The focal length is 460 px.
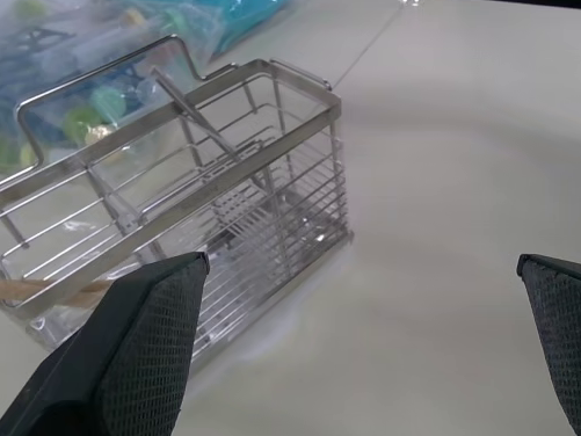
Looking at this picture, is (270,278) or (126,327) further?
(270,278)

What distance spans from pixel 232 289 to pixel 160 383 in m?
0.257

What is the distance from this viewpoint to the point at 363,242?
36.9 centimetres

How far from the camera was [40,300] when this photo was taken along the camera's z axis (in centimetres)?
19.7

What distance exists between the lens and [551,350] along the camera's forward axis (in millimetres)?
86

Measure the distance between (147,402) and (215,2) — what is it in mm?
590

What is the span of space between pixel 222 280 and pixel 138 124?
0.380 ft

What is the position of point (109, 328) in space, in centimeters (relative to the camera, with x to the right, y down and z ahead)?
(-2.6, 1.6, 6.7)

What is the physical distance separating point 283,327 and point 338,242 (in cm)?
8.5

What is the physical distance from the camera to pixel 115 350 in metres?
0.063

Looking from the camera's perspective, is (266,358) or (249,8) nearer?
(266,358)

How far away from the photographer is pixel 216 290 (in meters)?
0.326

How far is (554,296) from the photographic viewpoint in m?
0.086

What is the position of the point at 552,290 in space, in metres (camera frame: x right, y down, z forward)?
(0.052, 0.014, 0.086)

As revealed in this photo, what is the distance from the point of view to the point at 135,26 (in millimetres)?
556

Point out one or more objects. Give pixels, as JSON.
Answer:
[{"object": "basket", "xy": [184, 188]}]

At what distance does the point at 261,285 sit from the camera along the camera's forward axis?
1.115 ft

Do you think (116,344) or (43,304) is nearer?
(116,344)
